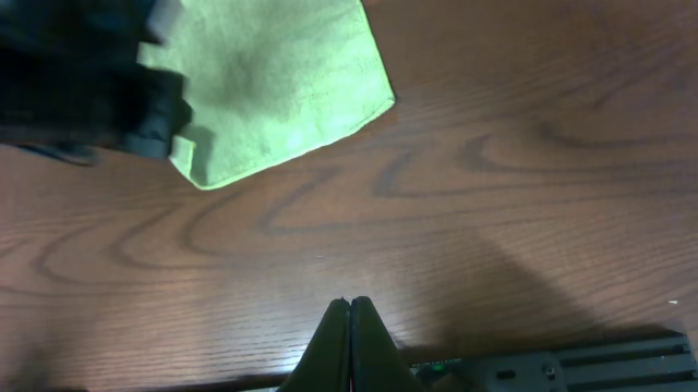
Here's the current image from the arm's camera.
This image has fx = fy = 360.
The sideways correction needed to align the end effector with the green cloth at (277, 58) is 8.4 centimetres to the left.
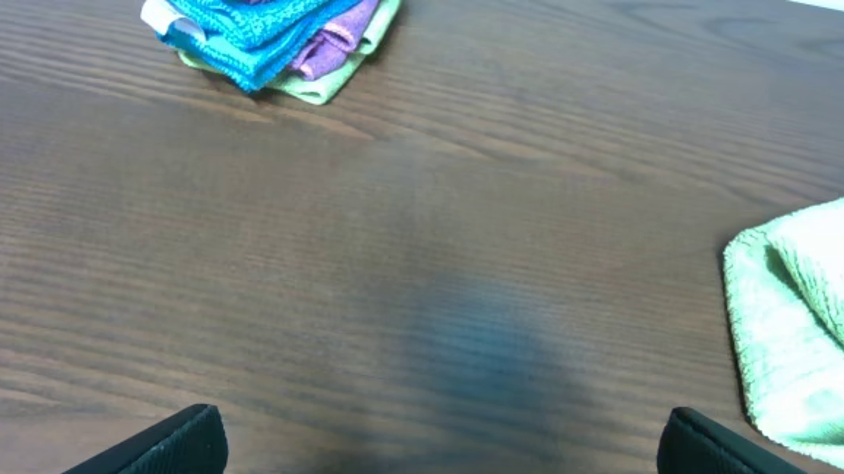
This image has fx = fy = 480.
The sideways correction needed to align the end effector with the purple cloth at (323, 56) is 7.2 centimetres to the left.
